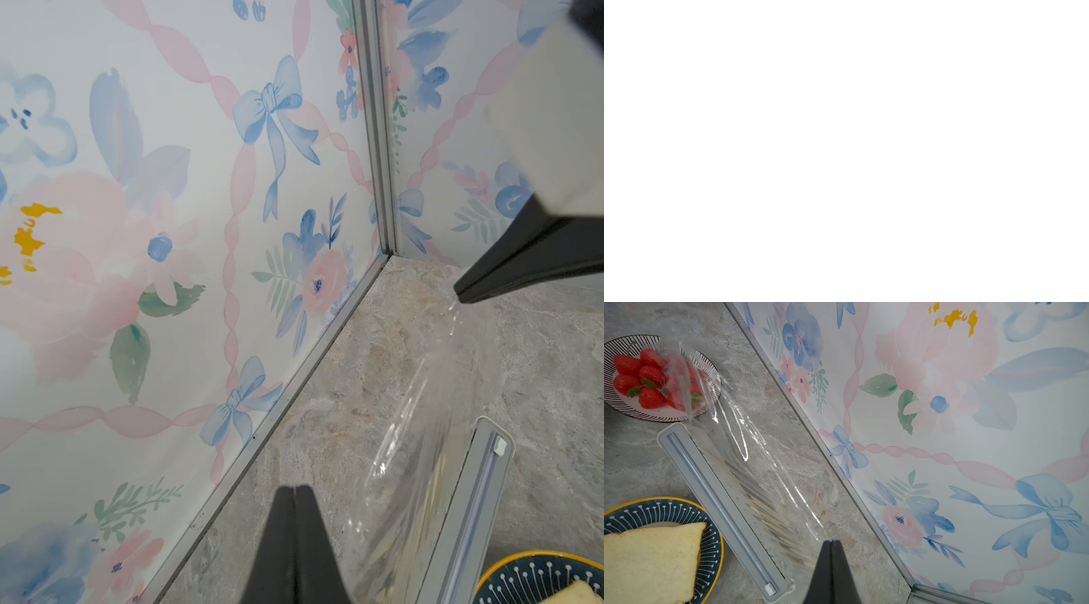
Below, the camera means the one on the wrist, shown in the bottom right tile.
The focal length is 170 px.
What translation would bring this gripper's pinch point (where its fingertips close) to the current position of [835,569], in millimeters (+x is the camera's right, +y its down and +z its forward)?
(-1, -3, -22)

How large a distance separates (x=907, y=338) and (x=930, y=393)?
4.07 inches

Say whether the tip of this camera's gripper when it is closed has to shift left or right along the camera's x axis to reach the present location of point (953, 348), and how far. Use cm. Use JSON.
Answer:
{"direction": "right", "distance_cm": 18.8}

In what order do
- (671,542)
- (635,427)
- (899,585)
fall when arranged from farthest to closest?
(899,585)
(635,427)
(671,542)

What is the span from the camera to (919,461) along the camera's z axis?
0.394 meters

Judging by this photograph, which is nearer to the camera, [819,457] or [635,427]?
[635,427]

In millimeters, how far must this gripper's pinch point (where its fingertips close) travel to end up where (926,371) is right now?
330

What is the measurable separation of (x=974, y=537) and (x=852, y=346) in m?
0.489

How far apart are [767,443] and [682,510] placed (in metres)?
0.217

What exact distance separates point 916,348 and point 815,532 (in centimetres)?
45.3

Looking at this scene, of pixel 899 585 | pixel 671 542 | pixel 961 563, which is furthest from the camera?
pixel 899 585

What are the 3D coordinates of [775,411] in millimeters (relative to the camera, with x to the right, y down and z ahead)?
(-182, -117, 507)

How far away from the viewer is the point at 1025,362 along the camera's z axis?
0.232 m

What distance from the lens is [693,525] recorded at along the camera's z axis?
30.9 cm

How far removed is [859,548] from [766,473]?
340 mm

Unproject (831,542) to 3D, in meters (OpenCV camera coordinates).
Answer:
(-0.002, 0.045, 0.090)

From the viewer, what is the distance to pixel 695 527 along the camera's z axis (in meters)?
0.311

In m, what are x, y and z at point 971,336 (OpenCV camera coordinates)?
(0.203, -0.163, 0.254)

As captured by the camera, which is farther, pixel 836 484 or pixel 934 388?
pixel 836 484

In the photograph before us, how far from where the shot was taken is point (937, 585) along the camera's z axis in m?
0.526

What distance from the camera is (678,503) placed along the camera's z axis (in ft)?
1.043

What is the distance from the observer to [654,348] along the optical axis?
1.240 feet

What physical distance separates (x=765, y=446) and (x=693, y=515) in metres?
0.202

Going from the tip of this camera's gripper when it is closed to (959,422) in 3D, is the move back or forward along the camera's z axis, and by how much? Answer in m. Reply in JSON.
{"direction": "forward", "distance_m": 0.216}

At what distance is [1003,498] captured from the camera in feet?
1.045

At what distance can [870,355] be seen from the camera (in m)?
0.361

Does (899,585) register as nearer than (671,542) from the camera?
No
